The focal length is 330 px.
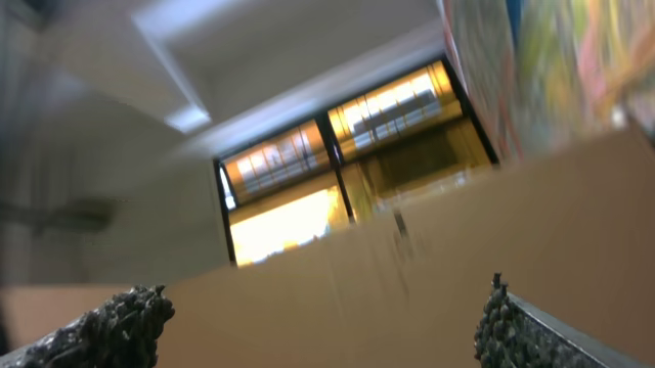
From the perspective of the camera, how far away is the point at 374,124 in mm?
3115

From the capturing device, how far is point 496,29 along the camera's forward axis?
1571 mm

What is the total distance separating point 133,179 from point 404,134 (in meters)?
2.840

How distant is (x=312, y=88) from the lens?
2.829m

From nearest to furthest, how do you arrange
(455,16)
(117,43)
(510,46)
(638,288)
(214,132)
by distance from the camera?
(638,288) → (510,46) → (455,16) → (117,43) → (214,132)

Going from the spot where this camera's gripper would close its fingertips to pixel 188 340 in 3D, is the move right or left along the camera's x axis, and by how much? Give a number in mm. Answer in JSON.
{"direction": "left", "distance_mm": 443}

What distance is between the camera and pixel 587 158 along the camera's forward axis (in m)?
0.782

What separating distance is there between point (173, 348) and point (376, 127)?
247.5 cm

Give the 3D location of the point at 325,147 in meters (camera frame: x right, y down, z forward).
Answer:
(0.015, -0.340, 3.249)

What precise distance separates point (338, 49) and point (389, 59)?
430 millimetres

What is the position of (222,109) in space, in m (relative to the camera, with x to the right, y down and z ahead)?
(-0.937, -0.670, 3.053)

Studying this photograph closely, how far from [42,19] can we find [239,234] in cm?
226.4

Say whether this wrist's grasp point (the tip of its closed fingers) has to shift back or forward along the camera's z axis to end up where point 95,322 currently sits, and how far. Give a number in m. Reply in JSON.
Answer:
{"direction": "back", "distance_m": 0.026}

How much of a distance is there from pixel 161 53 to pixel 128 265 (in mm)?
2322

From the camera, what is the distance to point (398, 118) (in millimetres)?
3033

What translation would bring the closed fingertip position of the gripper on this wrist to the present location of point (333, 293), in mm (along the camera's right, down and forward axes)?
(25, 281, 844)

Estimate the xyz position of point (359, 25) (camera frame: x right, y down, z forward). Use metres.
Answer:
(0.288, -1.289, 2.704)

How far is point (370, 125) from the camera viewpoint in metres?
3.122

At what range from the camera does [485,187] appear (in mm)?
855

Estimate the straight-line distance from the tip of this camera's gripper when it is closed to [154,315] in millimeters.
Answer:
47

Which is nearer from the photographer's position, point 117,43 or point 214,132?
point 117,43

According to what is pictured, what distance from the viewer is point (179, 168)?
11.670 ft

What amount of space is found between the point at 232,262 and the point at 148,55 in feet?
6.332

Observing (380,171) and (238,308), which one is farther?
(380,171)

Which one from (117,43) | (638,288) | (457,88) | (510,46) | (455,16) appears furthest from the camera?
(457,88)

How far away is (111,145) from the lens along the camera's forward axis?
11.830 feet

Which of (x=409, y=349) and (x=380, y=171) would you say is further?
(x=380, y=171)
